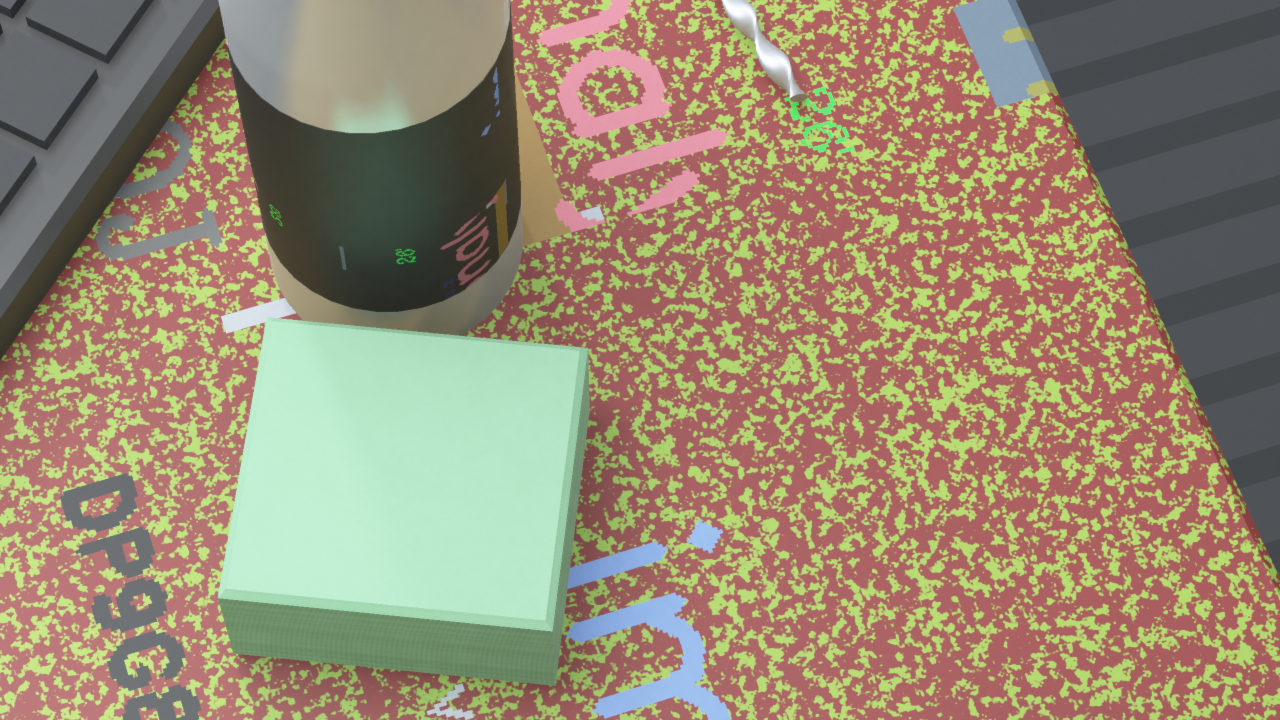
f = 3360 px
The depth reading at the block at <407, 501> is 0.517m.
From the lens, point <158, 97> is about 0.566m away.
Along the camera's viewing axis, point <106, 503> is 0.544m out.
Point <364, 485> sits 0.518m from the camera.
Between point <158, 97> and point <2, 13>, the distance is 0.031m.
